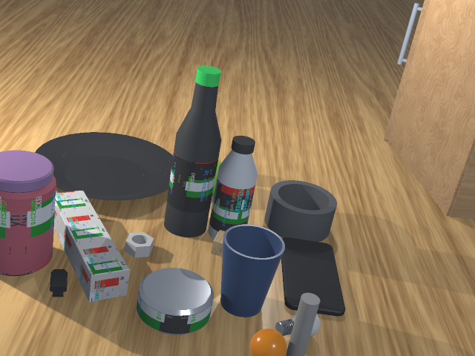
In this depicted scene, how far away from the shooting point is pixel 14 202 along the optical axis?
72.2 cm

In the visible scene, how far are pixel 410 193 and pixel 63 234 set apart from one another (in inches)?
23.91

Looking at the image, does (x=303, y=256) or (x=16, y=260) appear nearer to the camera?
(x=16, y=260)

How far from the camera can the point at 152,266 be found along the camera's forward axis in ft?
2.744

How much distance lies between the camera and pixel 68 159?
103.5 cm

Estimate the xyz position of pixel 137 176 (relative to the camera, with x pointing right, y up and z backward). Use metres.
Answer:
(-0.155, 0.003, -1.031)

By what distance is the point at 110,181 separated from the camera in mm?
1003

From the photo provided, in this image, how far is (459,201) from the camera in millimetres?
1082

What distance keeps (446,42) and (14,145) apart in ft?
2.431

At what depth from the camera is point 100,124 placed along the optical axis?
1.187 m

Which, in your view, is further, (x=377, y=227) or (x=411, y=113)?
(x=411, y=113)

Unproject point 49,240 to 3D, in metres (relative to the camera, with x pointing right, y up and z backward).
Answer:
(-0.221, -0.074, -0.782)

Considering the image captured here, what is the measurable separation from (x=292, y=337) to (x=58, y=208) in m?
0.343

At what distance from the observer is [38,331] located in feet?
2.302

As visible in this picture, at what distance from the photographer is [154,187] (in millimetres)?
997

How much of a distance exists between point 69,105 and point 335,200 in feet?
1.813

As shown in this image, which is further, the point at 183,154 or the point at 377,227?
the point at 377,227
